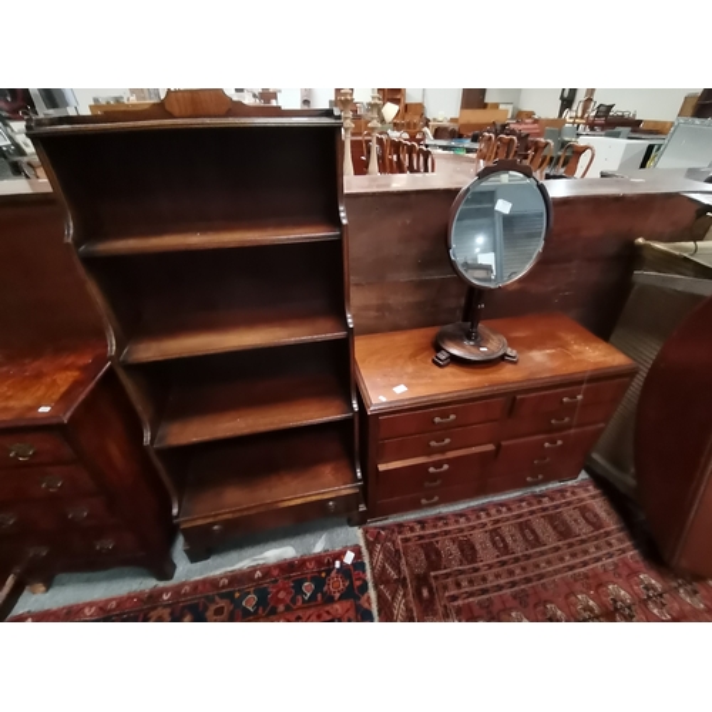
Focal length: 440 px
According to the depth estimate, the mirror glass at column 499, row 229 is 1.2 m from the camera.
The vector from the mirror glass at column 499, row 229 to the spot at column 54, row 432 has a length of 1.2 m.
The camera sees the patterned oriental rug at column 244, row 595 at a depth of 1.3 m.
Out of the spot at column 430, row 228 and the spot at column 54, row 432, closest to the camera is the spot at column 54, row 432.
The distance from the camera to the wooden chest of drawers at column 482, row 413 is 1.3 m.
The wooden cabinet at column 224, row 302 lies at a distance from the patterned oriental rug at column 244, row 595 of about 0.9 m.
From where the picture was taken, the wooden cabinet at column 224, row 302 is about 1.2 m away.
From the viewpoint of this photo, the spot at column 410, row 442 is 1.3 m away.
